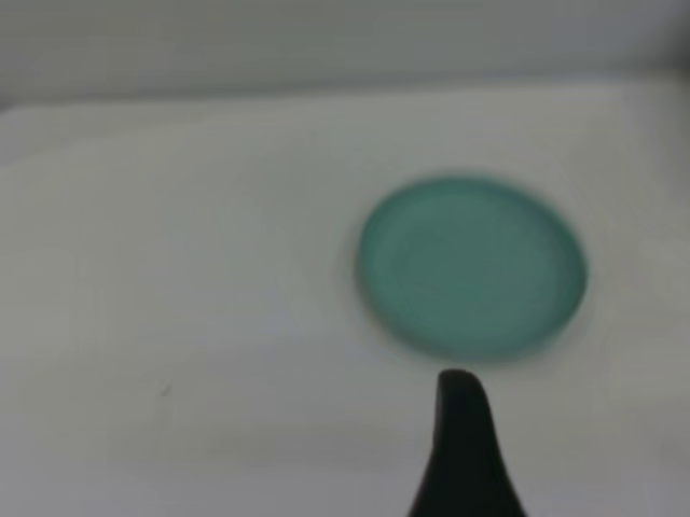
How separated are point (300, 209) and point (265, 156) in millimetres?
81

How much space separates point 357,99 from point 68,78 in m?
0.301

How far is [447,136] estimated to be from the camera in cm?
70.0

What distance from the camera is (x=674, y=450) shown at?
495mm

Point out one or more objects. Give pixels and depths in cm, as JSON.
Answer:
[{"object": "green plate", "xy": [472, 267], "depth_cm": 58.8}]

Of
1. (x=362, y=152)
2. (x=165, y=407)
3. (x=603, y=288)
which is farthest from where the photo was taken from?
(x=362, y=152)

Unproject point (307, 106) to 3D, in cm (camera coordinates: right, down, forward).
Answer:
(-4.8, -17.5, 72.0)

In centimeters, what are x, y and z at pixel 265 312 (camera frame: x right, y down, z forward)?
(-7.2, 3.9, 55.1)

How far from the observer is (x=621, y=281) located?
591 mm

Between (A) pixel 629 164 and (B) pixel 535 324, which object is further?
(A) pixel 629 164

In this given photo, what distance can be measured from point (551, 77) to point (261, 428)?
1.742 feet

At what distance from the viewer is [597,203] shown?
2.131 feet

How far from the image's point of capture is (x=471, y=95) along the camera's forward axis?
74.4 centimetres

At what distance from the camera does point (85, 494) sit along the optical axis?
1.481ft

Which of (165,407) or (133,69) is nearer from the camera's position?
(165,407)

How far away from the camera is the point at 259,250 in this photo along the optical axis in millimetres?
591

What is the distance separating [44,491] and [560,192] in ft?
1.687

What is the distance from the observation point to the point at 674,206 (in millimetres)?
652
